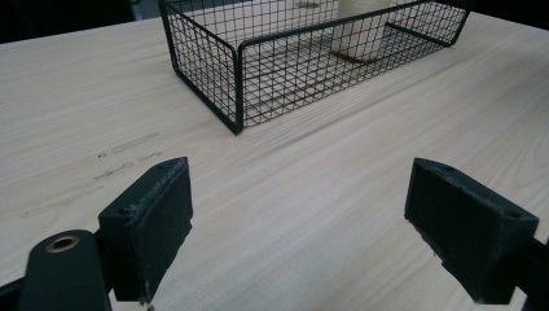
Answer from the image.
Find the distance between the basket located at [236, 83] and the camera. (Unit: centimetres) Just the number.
22.2

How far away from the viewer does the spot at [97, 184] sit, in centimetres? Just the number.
20.6

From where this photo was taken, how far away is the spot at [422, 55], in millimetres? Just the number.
384

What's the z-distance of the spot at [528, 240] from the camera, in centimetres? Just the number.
6.2

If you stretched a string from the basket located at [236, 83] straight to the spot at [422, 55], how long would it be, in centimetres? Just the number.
29.7

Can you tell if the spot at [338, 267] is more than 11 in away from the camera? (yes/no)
no

